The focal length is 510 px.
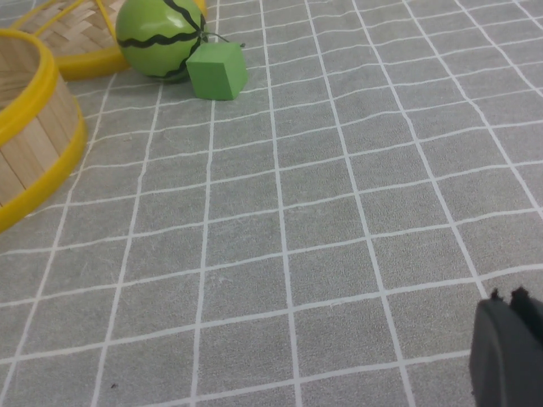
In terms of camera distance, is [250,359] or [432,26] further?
[432,26]

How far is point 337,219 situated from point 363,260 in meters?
0.038

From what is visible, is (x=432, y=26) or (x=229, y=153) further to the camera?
(x=432, y=26)

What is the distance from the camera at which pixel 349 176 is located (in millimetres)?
350

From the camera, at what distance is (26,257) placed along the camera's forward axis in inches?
13.57

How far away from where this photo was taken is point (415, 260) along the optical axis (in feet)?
0.938

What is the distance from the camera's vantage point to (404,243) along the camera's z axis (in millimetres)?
297

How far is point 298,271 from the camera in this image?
0.295m

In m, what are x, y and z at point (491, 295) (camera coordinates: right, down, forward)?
(0.110, 0.046, 0.252)

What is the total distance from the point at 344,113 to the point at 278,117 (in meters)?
0.054

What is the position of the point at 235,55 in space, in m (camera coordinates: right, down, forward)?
(-0.030, -0.125, 0.437)

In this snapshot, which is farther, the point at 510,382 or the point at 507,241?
the point at 507,241

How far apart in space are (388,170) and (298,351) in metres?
0.148

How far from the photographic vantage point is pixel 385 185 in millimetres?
337

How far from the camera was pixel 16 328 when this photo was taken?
30.1 cm

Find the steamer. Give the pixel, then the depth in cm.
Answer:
(0, 170), 35.5 cm

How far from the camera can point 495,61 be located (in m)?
0.427

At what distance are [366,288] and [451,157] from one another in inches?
4.95
